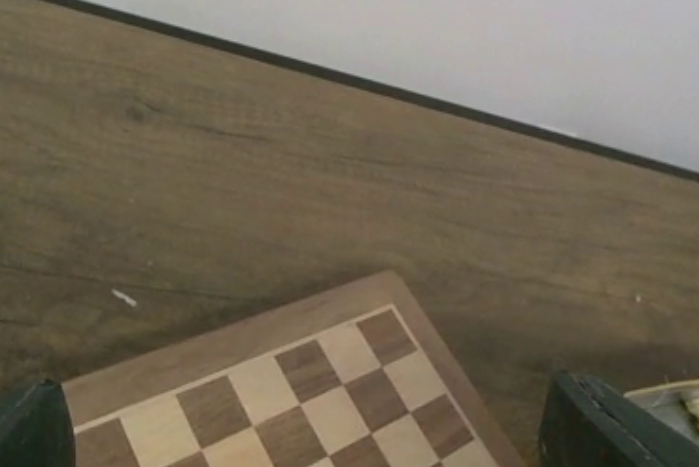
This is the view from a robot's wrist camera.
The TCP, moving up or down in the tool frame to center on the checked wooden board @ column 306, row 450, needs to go 226 mm down.
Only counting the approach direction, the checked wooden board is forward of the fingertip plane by 208 mm.
